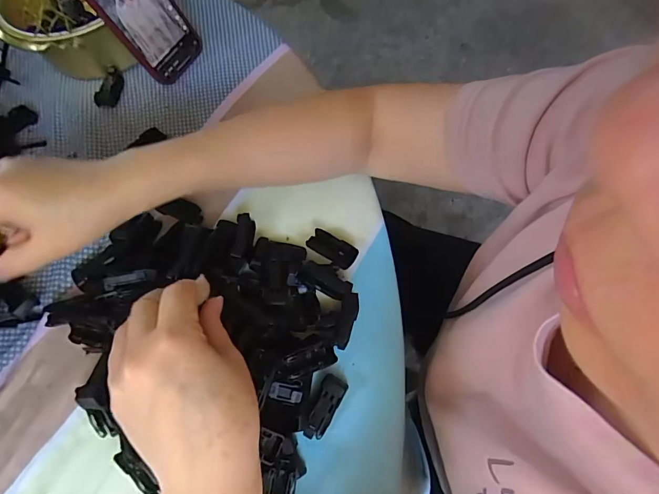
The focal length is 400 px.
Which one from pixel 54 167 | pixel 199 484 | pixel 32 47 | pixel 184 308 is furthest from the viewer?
pixel 32 47

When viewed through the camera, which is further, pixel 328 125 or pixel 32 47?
pixel 32 47

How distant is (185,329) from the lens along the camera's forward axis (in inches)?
8.21

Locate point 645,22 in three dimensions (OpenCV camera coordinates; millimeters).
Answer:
(1198, -852, 1519)

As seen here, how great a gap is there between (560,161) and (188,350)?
0.750ft

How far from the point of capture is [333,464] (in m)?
0.306

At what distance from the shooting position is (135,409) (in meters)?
0.198

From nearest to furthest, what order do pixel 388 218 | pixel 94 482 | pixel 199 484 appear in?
1. pixel 199 484
2. pixel 94 482
3. pixel 388 218

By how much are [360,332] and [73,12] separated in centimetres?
45.1

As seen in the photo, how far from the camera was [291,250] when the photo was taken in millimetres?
366

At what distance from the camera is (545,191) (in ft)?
0.792

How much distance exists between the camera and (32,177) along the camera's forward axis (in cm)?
25.9

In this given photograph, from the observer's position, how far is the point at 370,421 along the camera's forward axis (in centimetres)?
32.3

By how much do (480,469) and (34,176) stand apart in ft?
1.114

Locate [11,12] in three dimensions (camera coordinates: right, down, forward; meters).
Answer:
(-0.335, -0.247, 0.422)

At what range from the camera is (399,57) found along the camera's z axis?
1.559m

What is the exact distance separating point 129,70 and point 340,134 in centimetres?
31.9

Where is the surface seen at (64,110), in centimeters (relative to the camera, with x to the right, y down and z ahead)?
(-30.6, -15.7, 46.2)

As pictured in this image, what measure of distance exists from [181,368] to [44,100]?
0.441 metres

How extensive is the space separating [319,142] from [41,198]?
195 mm

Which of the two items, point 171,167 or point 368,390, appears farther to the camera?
point 368,390

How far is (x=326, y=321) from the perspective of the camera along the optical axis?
32.7cm

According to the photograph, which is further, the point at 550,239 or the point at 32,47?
the point at 32,47
